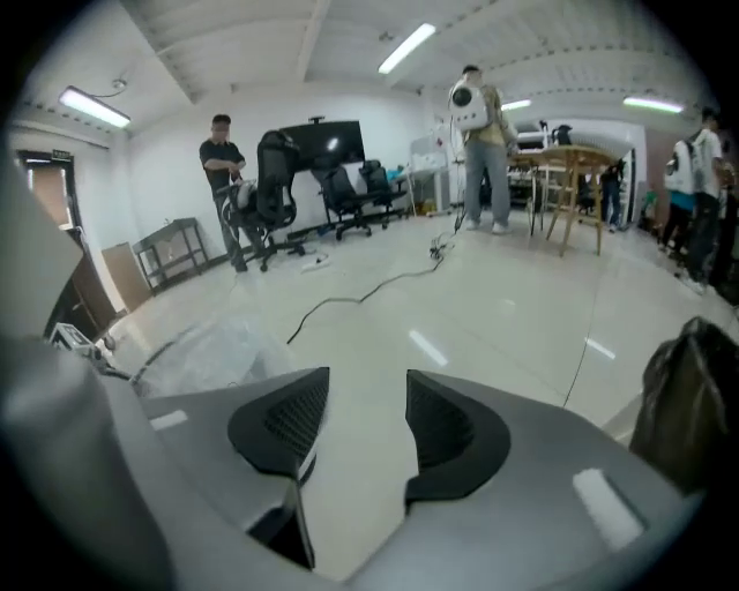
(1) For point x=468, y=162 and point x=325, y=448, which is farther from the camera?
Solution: Point x=468, y=162.
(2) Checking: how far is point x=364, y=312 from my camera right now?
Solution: ~0.66 metres.
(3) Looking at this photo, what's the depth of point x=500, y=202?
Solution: ~1.23 metres.
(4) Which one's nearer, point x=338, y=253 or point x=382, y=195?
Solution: Point x=338, y=253.
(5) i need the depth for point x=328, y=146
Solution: ~2.07 metres.
